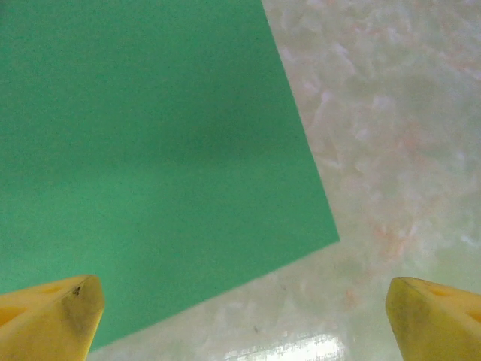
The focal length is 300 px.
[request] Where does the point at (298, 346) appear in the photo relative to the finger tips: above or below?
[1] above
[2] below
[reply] 2
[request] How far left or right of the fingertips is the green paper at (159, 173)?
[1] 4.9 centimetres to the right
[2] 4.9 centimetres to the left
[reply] 2
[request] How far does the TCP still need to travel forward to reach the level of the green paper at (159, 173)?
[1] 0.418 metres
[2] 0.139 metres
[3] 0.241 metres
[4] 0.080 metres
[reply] 4
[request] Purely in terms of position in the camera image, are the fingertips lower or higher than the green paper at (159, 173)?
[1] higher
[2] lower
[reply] 2
